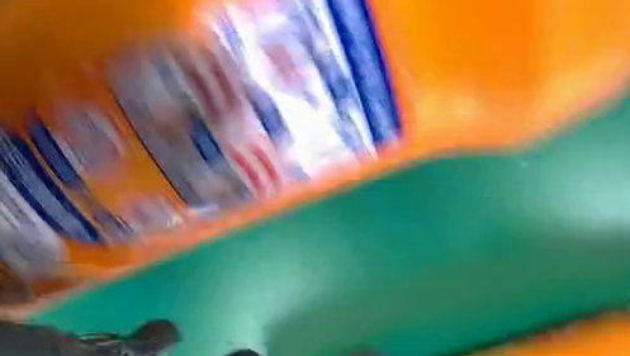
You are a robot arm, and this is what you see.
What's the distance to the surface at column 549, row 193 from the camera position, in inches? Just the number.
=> 10.3
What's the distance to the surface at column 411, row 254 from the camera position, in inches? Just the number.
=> 10.9
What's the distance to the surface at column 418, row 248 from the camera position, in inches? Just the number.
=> 10.8
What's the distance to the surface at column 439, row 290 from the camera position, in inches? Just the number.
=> 12.1
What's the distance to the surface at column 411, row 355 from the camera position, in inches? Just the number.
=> 14.3
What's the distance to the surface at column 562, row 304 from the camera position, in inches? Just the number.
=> 13.6
